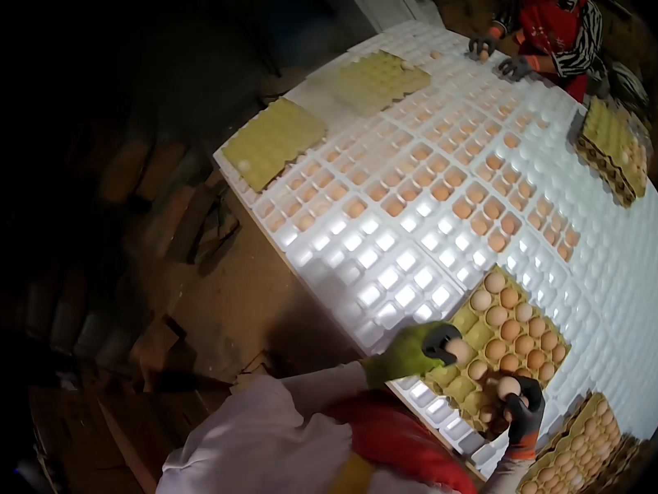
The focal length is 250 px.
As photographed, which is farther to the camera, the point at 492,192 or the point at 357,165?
the point at 357,165

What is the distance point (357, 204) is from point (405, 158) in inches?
7.40

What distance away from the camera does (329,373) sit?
35.7 centimetres

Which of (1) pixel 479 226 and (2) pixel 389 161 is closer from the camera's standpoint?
(1) pixel 479 226

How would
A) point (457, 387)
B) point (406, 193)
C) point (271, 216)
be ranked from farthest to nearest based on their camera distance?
point (271, 216) → point (406, 193) → point (457, 387)

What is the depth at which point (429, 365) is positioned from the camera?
0.341 metres

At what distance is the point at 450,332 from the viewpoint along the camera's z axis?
361mm

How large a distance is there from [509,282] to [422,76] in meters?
0.696

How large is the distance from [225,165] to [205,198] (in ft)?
1.999

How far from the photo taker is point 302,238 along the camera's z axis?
636 mm

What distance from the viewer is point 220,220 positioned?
1553mm

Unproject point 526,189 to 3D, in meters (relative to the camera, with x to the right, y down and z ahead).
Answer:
(0.525, -0.149, 0.505)

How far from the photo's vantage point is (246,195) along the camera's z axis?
2.393 ft

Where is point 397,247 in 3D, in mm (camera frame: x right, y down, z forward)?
(159, 3, 572)

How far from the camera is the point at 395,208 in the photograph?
0.590 meters

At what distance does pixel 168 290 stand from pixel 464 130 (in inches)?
88.46

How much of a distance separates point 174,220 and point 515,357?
149.5 cm

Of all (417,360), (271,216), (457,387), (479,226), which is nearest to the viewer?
(417,360)

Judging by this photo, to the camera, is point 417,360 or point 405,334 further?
point 405,334

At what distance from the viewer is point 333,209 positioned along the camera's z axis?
24.97 inches

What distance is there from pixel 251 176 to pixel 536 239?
0.791 m

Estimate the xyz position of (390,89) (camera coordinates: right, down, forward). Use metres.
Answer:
(0.196, -0.500, 0.676)

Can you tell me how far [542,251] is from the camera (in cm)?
45.8
